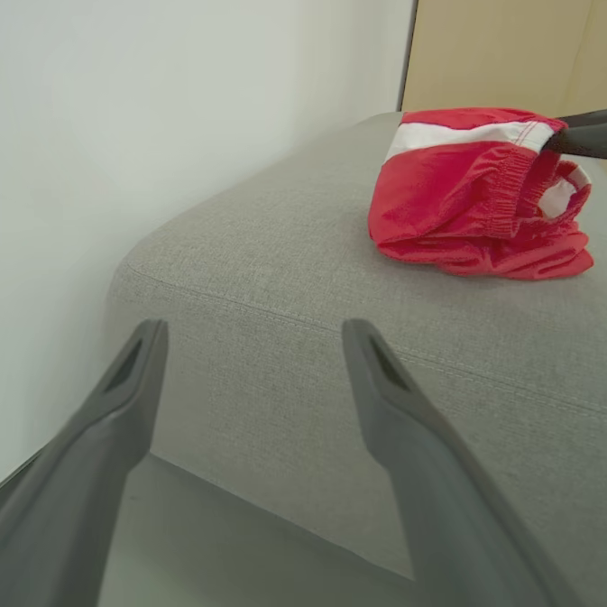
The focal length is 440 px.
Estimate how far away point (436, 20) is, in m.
1.49
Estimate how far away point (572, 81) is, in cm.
141.2
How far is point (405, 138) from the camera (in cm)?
35.9
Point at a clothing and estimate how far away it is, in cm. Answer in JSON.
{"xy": [479, 197], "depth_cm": 31.9}
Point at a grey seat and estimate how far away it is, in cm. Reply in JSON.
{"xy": [559, 366], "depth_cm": 29.2}
